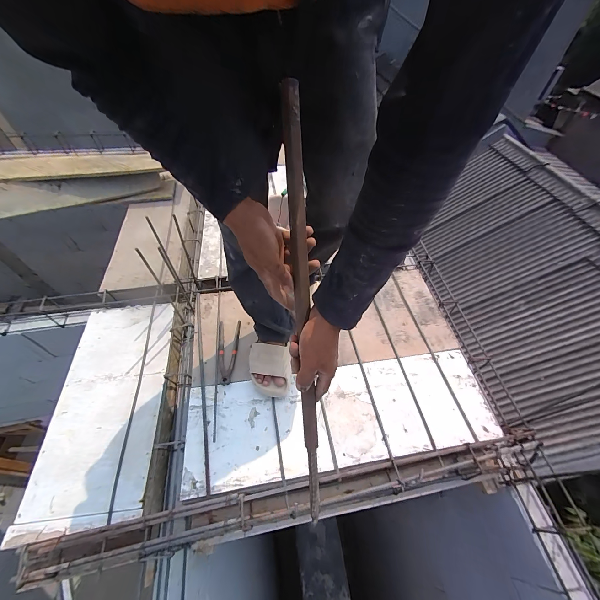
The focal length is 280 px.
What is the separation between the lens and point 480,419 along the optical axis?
2.618 ft

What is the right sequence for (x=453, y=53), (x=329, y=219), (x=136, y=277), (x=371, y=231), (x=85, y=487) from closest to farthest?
1. (x=453, y=53)
2. (x=371, y=231)
3. (x=329, y=219)
4. (x=85, y=487)
5. (x=136, y=277)

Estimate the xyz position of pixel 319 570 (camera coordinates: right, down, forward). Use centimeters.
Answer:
(11.2, 155.8, 163.5)

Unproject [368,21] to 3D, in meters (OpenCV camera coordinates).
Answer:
(0.101, -0.411, 0.418)

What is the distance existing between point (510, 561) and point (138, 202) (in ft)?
6.375

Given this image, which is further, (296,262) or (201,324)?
(201,324)

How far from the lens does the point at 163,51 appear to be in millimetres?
334

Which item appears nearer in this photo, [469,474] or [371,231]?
[371,231]

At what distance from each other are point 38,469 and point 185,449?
1.203 ft

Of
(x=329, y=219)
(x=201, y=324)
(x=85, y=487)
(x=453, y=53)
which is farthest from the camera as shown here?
(x=201, y=324)

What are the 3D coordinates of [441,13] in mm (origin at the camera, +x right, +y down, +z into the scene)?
(110, -222, 220)

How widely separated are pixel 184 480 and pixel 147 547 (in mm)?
133

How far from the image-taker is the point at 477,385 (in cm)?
85.7

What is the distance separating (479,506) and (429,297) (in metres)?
0.748

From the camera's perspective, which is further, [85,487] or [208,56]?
[85,487]

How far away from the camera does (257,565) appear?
2.127 m

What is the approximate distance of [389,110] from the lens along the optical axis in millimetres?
282

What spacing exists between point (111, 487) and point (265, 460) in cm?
37.5

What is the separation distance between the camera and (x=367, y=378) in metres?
0.868

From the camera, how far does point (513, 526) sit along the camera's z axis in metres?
0.793

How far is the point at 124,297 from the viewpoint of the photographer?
1.058m

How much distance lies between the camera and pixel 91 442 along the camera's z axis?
0.760m

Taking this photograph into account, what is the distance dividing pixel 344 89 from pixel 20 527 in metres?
1.131
